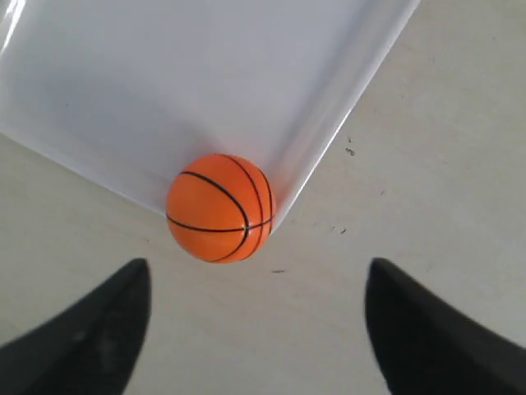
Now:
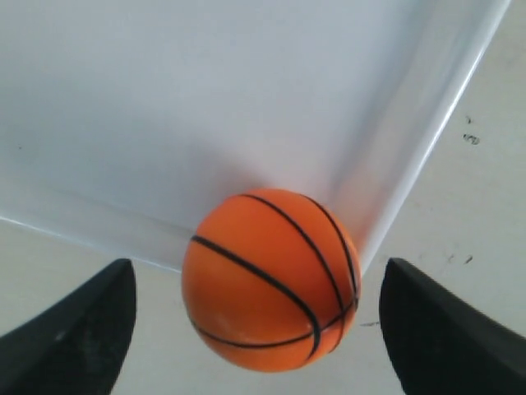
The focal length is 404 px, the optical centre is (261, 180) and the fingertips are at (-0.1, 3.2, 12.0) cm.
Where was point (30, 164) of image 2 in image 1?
[69, 118]
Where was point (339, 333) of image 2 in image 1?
[258, 237]
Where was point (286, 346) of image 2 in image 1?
[228, 234]
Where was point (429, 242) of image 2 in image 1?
[321, 215]
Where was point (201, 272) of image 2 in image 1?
[186, 190]
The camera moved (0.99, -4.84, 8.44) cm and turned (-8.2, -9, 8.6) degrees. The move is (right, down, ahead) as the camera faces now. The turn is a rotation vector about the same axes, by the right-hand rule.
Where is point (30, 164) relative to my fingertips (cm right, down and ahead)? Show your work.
In image 1: (69, 118)
Lens distortion: small
Without the rotation = (69, 118) rotated by (8.2, 9, -8.6) degrees = (127, 87)
Disparity in x = 127 − 30 = 97 px
Pixels from centre = 127 − 261 = -134 px
Depth = (focal length × move right − pixels from centre × move ahead) ÷ disparity = (404 × 0.99 − (-134) × 8.44) ÷ 97 = (399.96 − (-1130.96)) ÷ 97 = 1530.92 ÷ 97 = 15.8 cm
Right of the camera = (x − centre x) × depth ÷ focal length = (30 − 261) × 15.8 ÷ 404 = -9.0 cm
Down from the camera = (y − centre y) × depth ÷ focal length = (164 − 180) × 15.8 ÷ 404 = -0.6 cm
From the fingertips = (right, down, depth) − fingertips = (-9.0, -0.6, 15.8) − (-0.1, 3.2, 12.0) = (-8.9, -3.8, 3.8) cm
Between the fingers? no
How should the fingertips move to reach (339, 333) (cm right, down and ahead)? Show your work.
In image 1: (258, 237)
Lens distortion: small
Without the rotation = (258, 237) rotated by (8.2, 9, -8.6) degrees = (326, 174)
Disparity in y = 174 − 333 = -159 px
Pixels from centre = 174 − 180 = -6 px
Depth = (focal length × move down − pixels from centre × move ahead) ÷ disparity = (404 × (-4.84) − (-6) × 8.44) ÷ (-159) = (-1955.36 − (-50.64)) ÷ (-159) = -1904.72 ÷ (-159) = 12.0 cm
Right of the camera = (x − centre x) × depth ÷ focal length = (339 − 261) × 12.0 ÷ 404 = 2.3 cm
Down from the camera = (y − centre y) × depth ÷ focal length = (333 − 180) × 12.0 ÷ 404 = 4.5 cm
From the fingertips = (right, down, depth) − fingertips = (2.3, 4.5, 12.0) − (-0.1, 3.2, 12.0) = (2.4, 1.3, 0.0) cm
Between the fingers? maybe
